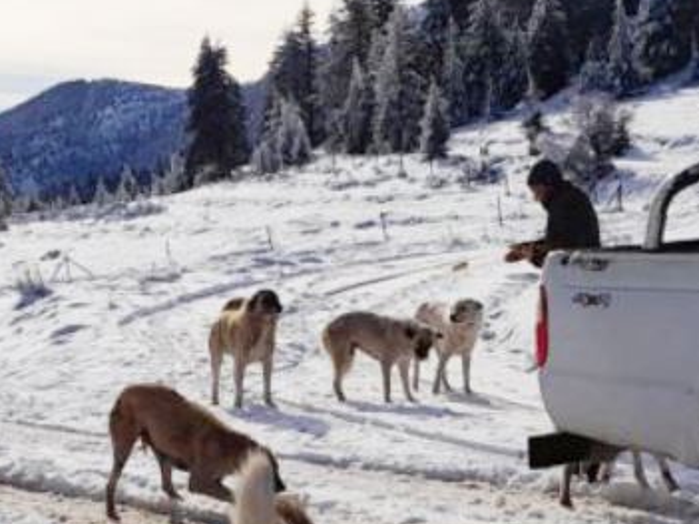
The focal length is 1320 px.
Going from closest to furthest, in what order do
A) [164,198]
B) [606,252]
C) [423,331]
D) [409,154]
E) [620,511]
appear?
[606,252]
[620,511]
[423,331]
[164,198]
[409,154]

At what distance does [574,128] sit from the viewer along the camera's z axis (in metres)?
55.2

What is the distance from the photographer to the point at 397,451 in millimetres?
11970

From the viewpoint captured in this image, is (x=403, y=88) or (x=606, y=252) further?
(x=403, y=88)

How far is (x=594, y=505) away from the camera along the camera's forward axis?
30.8 ft

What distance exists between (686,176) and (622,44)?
73.4 m

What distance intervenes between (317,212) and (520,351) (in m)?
27.7

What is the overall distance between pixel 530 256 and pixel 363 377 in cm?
772

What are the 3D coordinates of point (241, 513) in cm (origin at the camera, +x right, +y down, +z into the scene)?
(-41, 96, 494)

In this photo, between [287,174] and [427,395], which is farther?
[287,174]

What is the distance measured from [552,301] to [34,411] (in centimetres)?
1026

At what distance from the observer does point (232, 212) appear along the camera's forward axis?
48364 mm

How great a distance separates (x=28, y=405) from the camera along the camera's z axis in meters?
16.7

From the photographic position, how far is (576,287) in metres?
7.09

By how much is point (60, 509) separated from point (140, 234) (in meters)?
34.4

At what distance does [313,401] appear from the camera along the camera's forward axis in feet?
52.9

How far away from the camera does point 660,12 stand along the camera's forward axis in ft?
261

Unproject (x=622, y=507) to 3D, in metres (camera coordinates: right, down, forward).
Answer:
(1.95, 1.76, 9.34)

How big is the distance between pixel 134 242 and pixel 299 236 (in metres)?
5.72

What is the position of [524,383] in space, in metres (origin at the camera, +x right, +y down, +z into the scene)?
(2.23, 1.56, 16.78)

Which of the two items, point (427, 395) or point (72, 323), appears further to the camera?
point (72, 323)

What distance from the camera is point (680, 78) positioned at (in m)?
76.3

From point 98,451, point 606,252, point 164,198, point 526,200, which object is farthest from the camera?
point 164,198
